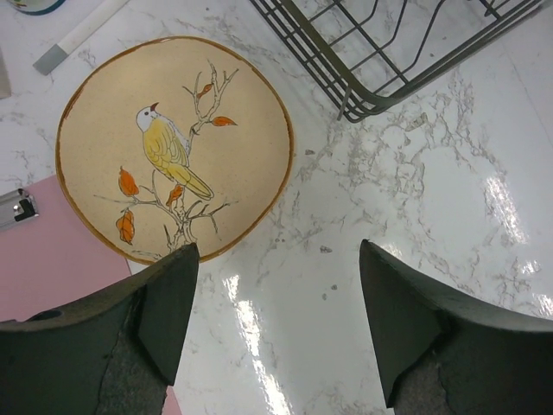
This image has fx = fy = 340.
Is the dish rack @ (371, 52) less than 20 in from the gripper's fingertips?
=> Yes.
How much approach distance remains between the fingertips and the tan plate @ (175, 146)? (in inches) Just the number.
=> 6.1
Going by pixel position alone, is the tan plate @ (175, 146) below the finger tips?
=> No.
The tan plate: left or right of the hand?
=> left
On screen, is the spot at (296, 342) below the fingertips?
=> Yes.
